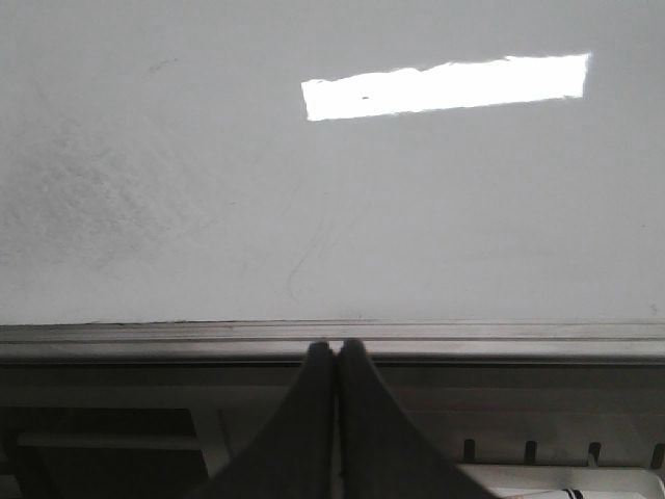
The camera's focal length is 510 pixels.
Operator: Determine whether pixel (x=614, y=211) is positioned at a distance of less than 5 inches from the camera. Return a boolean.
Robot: false
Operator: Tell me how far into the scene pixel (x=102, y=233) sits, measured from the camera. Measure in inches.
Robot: 12.0 inches
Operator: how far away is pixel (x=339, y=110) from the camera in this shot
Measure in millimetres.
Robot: 293 millimetres
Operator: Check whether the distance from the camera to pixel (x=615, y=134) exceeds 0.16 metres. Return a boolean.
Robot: true
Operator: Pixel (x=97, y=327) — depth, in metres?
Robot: 0.292 metres
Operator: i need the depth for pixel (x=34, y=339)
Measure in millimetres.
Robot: 295 millimetres
